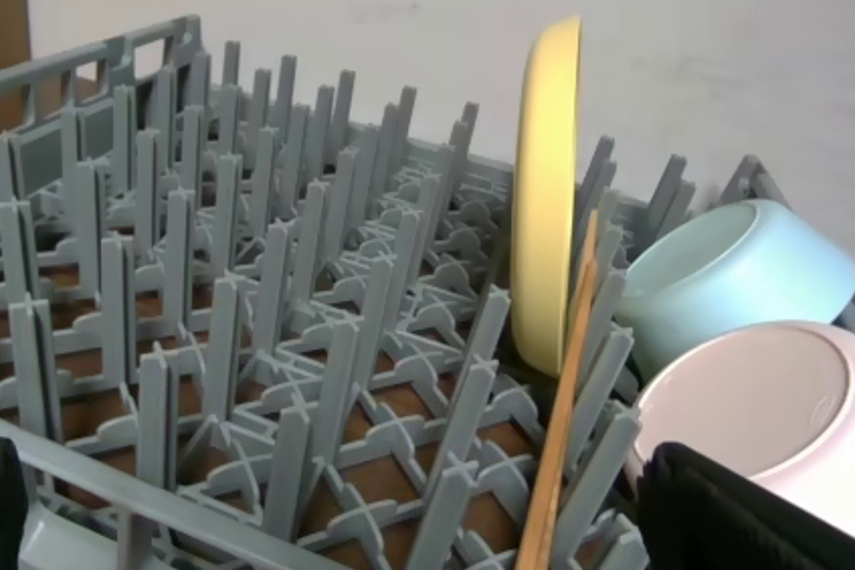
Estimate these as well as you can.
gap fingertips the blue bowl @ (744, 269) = 27.8 centimeters
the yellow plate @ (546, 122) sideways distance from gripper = 8.4 centimeters to the right
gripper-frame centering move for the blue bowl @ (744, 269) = 18.8 centimeters to the right / 7.0 centimeters down
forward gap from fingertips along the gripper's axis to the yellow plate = 18.2 centimeters
